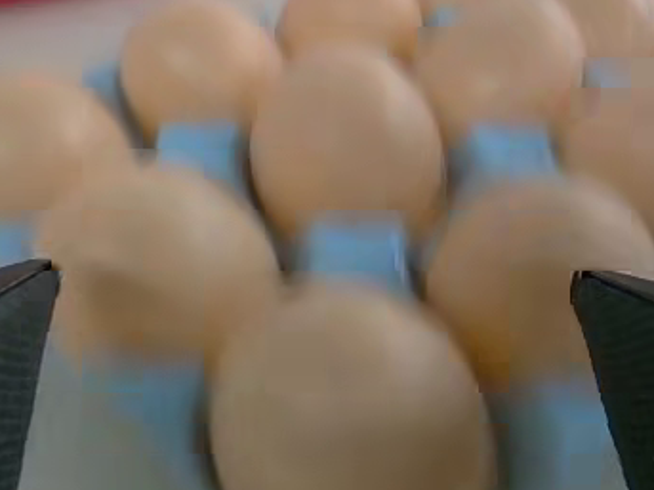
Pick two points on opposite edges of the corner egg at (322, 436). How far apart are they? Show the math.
Physical span ~ 3.9 cm
Endpoints: (206, 436), (494, 436)
Apparent span = 494 - 206 = 288 px
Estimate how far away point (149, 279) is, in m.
0.116
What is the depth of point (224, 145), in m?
0.155
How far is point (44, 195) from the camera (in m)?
0.146
